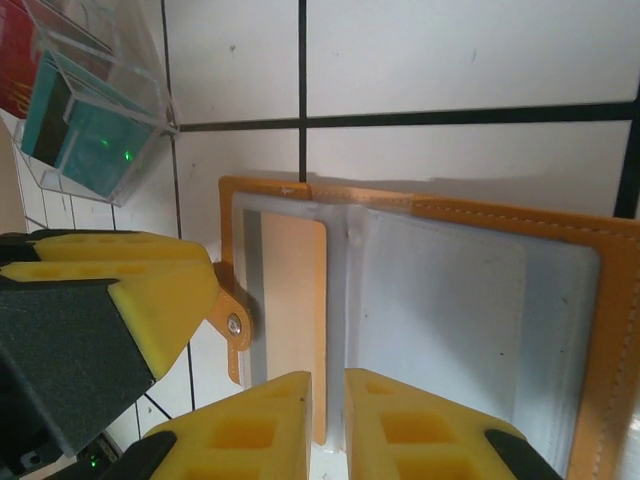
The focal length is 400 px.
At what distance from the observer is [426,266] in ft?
0.355

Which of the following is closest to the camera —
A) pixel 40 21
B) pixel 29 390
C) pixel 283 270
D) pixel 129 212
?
pixel 29 390

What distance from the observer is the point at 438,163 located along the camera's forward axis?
0.367 feet

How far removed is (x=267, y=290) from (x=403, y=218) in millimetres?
69

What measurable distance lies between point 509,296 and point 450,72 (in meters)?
0.061

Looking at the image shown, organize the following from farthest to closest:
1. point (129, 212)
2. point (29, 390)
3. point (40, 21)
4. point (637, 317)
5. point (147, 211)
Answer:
point (129, 212) → point (147, 211) → point (40, 21) → point (29, 390) → point (637, 317)

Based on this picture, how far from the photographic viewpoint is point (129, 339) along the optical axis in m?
0.120

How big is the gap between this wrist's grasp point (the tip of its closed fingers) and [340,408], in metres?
0.053

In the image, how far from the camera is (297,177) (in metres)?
0.152

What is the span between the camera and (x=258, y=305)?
0.162m

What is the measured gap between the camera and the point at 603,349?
0.086 m

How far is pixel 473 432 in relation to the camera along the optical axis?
62 mm

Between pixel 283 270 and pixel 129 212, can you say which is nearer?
pixel 283 270

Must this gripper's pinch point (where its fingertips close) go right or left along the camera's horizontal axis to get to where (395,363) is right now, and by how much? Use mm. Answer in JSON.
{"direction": "right", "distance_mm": 21}

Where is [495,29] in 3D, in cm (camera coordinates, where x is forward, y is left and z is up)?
(9.6, -4.3, 5.3)

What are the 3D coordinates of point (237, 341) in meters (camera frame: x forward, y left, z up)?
(0.168, 0.035, -0.041)

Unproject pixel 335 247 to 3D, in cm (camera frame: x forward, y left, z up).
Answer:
(12.9, -0.5, -0.1)

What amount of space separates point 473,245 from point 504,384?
36mm

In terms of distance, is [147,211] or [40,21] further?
[147,211]

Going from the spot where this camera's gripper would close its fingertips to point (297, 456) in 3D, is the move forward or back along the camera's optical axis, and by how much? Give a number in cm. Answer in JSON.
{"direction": "back", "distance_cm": 3.1}

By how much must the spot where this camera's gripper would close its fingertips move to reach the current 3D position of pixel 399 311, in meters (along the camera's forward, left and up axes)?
(0.024, -0.022, 0.014)

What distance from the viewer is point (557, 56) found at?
0.290 feet

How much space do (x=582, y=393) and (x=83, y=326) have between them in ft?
0.431

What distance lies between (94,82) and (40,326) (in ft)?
0.419

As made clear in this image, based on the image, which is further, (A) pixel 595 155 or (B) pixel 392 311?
(B) pixel 392 311

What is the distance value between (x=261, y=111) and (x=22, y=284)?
0.101 m

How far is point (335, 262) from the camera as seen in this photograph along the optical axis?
13.0cm
